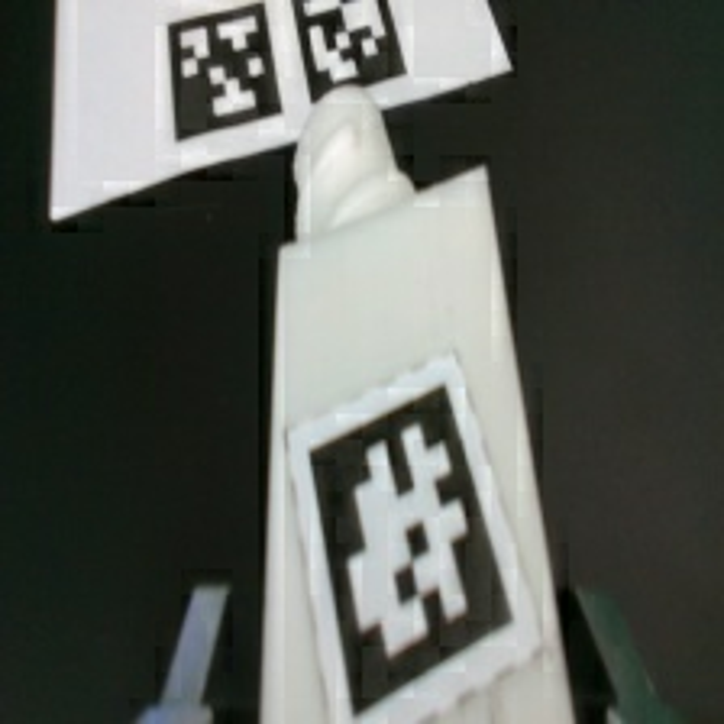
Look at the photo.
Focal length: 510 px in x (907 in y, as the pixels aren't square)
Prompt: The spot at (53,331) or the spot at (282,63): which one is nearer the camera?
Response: The spot at (53,331) is closer to the camera.

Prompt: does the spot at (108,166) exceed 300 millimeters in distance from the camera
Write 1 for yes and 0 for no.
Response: 0

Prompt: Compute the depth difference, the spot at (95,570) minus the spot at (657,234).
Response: Just about -53 millimeters.

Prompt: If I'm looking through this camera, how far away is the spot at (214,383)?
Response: Approximately 191 millimeters.

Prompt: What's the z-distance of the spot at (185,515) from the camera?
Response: 174 millimeters, roughly.

